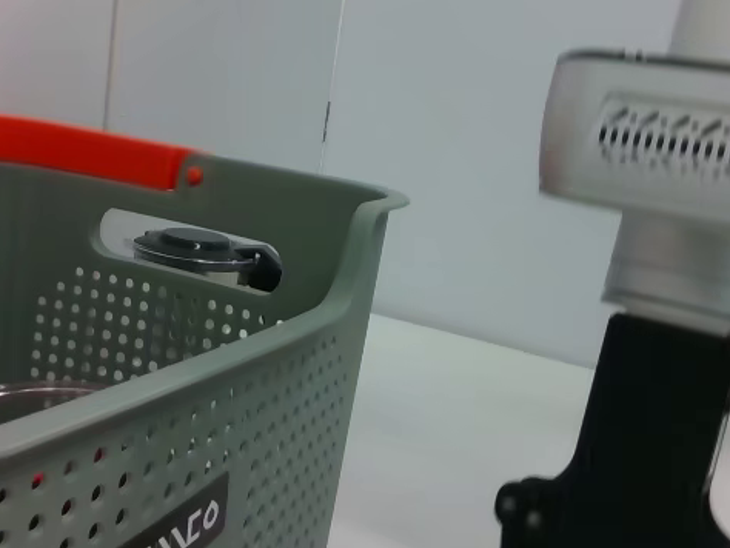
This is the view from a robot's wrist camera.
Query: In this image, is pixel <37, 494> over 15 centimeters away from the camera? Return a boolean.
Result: true
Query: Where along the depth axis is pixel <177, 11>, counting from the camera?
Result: 68.9 centimeters
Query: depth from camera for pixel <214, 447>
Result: 28.0 centimeters
